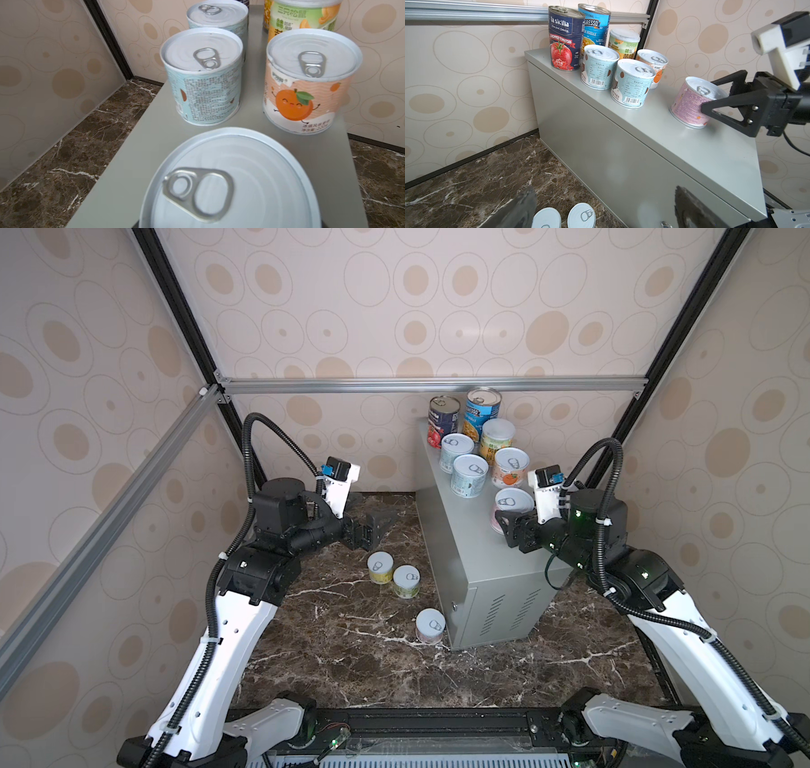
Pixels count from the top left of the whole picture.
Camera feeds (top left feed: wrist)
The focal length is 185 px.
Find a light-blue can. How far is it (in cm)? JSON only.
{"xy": [205, 83], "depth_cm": 15.3}
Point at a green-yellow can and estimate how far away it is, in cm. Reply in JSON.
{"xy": [306, 5], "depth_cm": 17.4}
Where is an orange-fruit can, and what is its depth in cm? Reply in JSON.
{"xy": [306, 92], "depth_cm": 14.2}
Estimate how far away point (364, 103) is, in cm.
53.7
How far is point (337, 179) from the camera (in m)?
0.146
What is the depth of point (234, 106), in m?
0.190
